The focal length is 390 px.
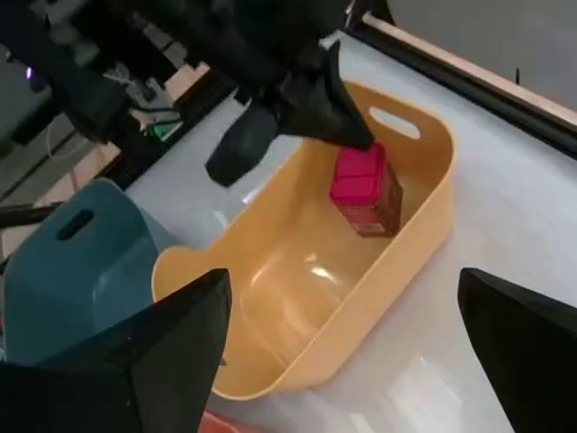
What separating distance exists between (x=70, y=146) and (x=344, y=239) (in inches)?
114.15

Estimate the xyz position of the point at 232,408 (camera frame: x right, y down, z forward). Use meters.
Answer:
(-0.058, 0.201, 0.412)

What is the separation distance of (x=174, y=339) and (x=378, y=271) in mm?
236

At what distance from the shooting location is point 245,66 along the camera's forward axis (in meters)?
0.253

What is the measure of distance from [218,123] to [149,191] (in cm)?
15.9

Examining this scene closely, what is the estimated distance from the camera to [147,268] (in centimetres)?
55.8

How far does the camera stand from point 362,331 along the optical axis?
0.344 m

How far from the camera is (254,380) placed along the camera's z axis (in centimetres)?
33.2

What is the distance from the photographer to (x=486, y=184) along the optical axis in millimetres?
388

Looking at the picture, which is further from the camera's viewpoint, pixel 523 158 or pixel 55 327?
pixel 55 327

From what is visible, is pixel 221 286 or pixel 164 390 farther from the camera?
pixel 221 286

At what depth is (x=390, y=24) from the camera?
0.588 m

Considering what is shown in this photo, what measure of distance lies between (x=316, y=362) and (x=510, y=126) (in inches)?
12.40

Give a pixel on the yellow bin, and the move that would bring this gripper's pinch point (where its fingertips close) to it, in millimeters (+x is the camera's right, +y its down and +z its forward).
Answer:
[281, 325], offset (-23, 99, 316)

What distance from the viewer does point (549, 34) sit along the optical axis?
1.370 m

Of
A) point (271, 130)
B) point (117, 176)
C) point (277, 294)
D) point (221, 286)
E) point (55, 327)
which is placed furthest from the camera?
point (117, 176)

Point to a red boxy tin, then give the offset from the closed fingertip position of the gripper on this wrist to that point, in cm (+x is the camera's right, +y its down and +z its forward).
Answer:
(360, 193), offset (4.9, -4.0, 24.7)

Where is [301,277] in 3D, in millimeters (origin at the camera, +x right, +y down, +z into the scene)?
(15, 68, 440)

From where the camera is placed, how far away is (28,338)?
0.476 metres
